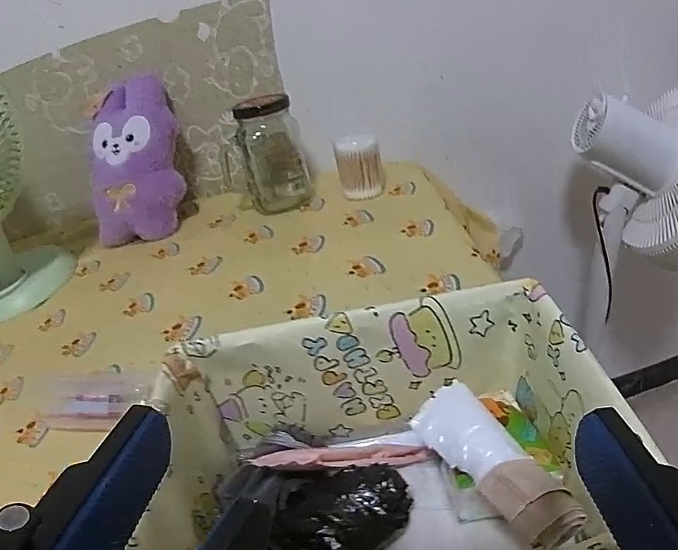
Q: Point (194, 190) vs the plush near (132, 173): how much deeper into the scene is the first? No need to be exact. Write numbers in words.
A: thirteen centimetres
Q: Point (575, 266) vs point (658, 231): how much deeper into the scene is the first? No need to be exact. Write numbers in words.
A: twenty-nine centimetres
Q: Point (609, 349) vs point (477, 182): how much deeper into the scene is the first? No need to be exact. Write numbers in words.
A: twenty-four centimetres
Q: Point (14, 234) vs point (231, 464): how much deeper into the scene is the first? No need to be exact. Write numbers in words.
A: forty-six centimetres
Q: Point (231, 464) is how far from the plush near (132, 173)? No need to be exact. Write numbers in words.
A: forty-six centimetres
